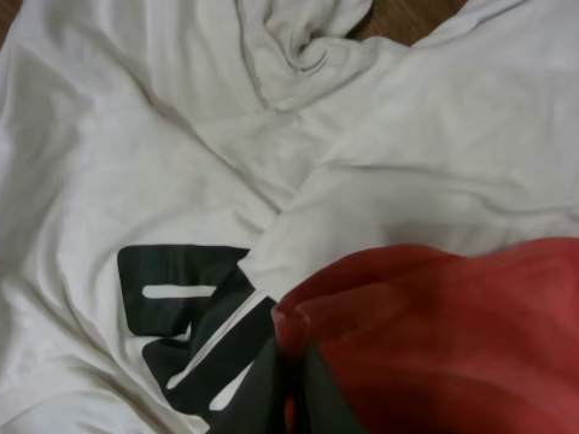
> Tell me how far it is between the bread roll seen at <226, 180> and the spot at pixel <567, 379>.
I don't see the bread roll anywhere in the frame.
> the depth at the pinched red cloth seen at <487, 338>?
Looks like 179 mm.
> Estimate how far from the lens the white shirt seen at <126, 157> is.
176 mm, roughly.
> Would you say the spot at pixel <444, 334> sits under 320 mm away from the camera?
yes
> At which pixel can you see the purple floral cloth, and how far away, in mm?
I'd need a view that shows the purple floral cloth, and this one doesn't.
